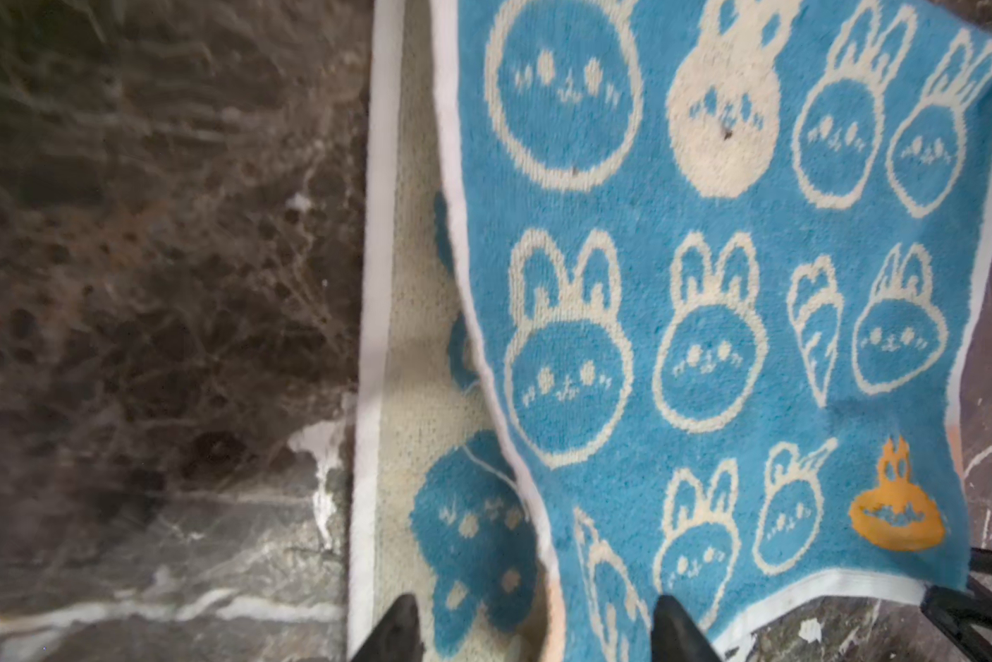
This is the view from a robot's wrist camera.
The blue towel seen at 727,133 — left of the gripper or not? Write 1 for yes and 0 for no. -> 0
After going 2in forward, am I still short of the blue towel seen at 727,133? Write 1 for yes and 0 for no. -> 1
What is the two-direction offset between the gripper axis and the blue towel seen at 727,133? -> right by 2.6in; up by 3.1in
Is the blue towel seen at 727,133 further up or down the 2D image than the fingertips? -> up
